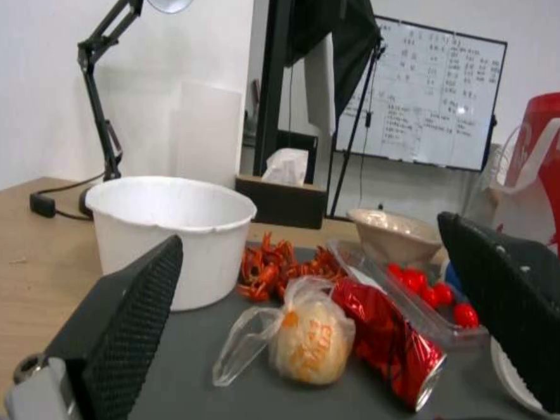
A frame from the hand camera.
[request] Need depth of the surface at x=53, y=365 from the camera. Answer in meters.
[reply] approx. 0.064m
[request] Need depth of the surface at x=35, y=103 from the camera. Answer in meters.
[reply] approx. 0.732m
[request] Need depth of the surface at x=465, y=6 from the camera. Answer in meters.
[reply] approx. 2.541m
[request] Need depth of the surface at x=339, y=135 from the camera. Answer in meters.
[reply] approx. 2.612m
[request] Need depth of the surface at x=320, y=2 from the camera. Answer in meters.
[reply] approx. 0.876m
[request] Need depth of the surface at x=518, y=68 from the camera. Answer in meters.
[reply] approx. 2.687m
